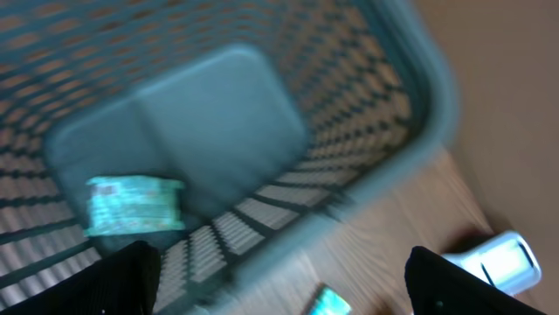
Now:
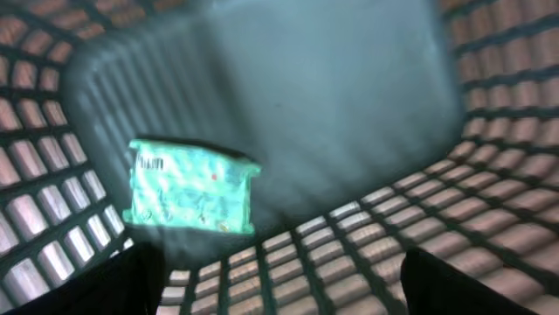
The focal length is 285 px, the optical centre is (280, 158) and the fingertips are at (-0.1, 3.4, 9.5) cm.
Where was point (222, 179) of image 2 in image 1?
[156, 194]
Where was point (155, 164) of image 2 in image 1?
[108, 190]
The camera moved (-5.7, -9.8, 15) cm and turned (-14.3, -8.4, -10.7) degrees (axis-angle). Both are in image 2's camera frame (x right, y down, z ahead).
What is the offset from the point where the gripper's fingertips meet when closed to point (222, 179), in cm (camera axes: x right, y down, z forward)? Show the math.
In image 1: (156, 194)
Lens distortion: small
With the camera's turn undone = (156, 194) rotated by (14.3, 8.4, 10.7) degrees = (204, 104)
Disparity in y = 104 − 179 = -75 px
Pixels from centre = 104 − 158 = -54 px
Depth = (focal length × move down − pixels from centre × move ahead) / disparity = (285 × (-9.8) − (-54) × 15) / (-75) = (-2793 − (-810)) / (-75) = -1983 / (-75) = 26.4 cm
Right of the camera = (x − centre x) × depth / focal length = (222 − 280) × 26.4 / 285 = -5.4 cm
Down from the camera = (y − centre y) × depth / focal length = (179 − 158) × 26.4 / 285 = 1.9 cm
Offset = (right, down, depth) − fingertips = (-5.4, 1.9, 26.4) − (-0.1, 3.4, 9.5) = (-5.3, -1.5, 16.9) cm
Between the fingers? no
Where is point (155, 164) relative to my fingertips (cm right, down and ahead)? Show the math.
In image 1: (108, 190)
Lens distortion: small
With the camera's turn undone = (108, 190) rotated by (14.3, 8.4, 10.7) degrees = (162, 92)
Disparity in y = 92 − 164 = -72 px
Pixels from centre = 92 − 158 = -66 px
Depth = (focal length × move down − pixels from centre × move ahead) / disparity = (285 × (-9.8) − (-66) × 15) / (-72) = (-2793 − (-990)) / (-72) = -1803 / (-72) = 25.0 cm
Right of the camera ≈ -11.1 cm
Down from the camera ≈ 0.6 cm
Offset = (right, down, depth) − fingertips = (-11.1, 0.6, 25.0) − (-0.1, 3.4, 9.5) = (-11.0, -2.8, 15.5) cm
Between the fingers? no
